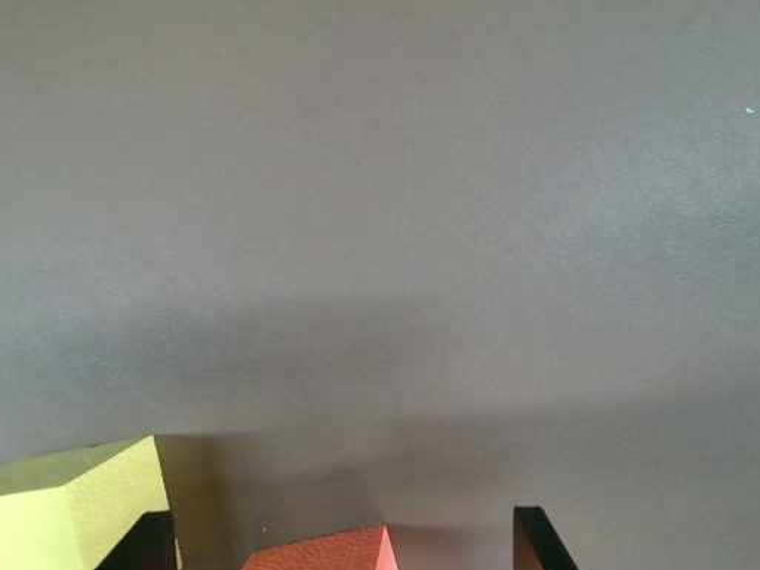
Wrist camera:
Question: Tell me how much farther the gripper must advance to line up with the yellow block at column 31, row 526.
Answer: approx. 1.0 inches

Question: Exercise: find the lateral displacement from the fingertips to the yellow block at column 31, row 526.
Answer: left 4.2 inches

